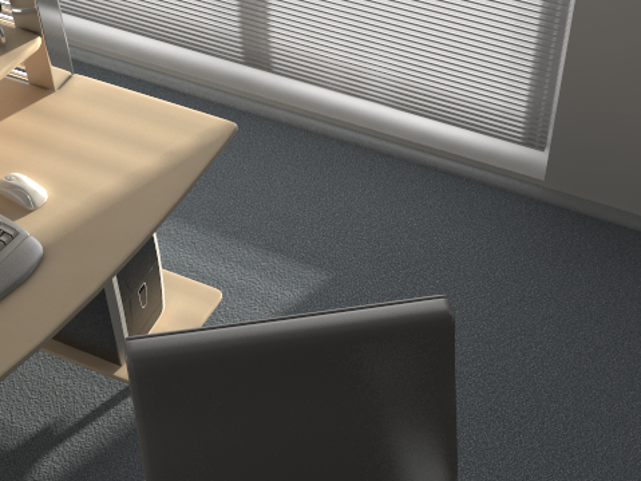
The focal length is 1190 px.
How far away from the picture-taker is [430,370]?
1792 mm

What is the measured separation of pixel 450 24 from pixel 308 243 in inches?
27.7

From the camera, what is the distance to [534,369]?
2970 millimetres

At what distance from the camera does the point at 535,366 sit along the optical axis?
2.97 m

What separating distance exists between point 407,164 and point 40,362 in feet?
3.91

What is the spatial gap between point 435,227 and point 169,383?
1671 mm

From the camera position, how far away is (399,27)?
129 inches

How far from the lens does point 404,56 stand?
3.32 metres

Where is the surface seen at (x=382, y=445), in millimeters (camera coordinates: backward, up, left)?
(-1838, -313, -94)

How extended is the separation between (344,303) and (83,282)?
104 cm

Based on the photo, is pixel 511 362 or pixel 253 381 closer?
pixel 253 381

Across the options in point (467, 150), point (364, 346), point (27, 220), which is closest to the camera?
point (364, 346)

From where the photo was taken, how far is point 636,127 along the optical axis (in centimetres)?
307

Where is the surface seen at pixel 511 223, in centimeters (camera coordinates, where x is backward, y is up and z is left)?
(-330, 5, -53)

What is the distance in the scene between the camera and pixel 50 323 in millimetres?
2148

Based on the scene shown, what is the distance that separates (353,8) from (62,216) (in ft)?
4.17

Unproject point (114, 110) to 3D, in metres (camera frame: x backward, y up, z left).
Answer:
(-2.54, 0.28, 0.44)

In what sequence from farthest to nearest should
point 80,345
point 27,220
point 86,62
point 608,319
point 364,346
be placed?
point 86,62, point 608,319, point 80,345, point 27,220, point 364,346

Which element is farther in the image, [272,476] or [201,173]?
[201,173]

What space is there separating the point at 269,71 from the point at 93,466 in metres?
1.37

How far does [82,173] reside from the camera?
241cm

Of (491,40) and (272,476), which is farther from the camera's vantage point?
(491,40)

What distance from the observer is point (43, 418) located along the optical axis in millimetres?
2883
